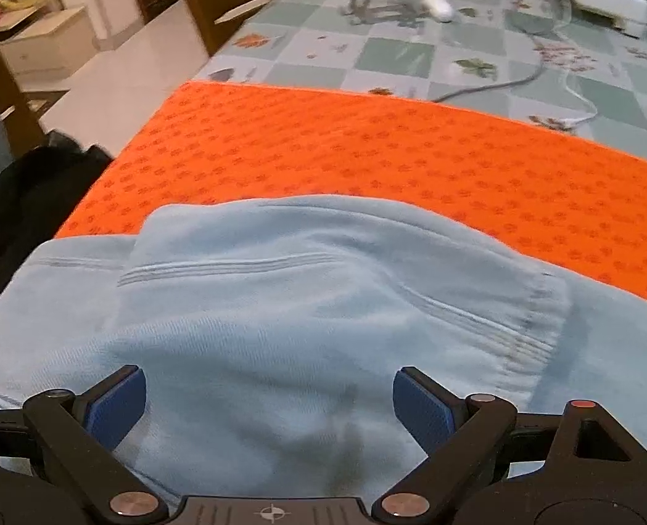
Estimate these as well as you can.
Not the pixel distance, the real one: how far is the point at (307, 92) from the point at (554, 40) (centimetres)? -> 41.0 centimeters
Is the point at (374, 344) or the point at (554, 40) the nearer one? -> the point at (374, 344)
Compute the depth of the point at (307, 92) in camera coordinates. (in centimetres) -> 49.1 centimeters
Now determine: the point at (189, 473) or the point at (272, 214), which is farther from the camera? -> the point at (272, 214)
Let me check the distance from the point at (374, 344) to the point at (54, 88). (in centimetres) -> 271.2 centimeters
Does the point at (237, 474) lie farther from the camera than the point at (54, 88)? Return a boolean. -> false
